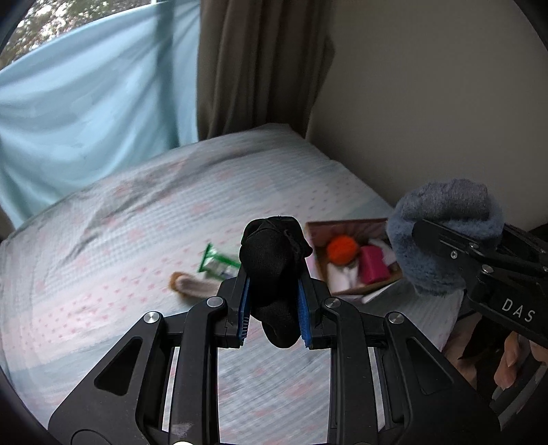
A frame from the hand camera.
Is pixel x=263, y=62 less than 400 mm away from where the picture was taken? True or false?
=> False
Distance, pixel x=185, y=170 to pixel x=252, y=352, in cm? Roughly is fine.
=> 57 cm
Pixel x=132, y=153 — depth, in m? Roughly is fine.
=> 0.80 m
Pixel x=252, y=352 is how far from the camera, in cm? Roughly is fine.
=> 36 cm
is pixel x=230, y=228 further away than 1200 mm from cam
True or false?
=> False
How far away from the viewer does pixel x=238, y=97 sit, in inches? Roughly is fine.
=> 30 in
